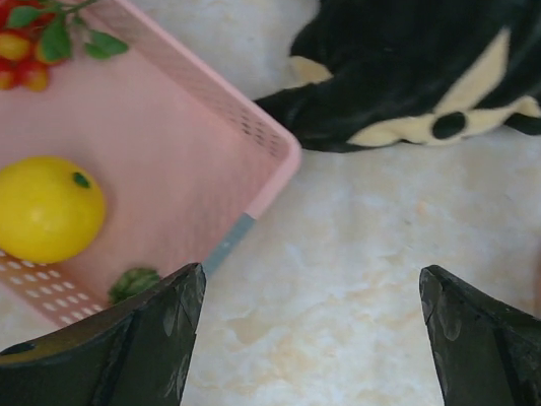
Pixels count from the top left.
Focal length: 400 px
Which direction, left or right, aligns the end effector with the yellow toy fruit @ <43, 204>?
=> Left.
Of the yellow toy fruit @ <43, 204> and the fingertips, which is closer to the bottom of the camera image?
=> The fingertips.
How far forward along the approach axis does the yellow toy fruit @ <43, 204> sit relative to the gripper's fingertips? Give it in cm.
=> 10.6cm.
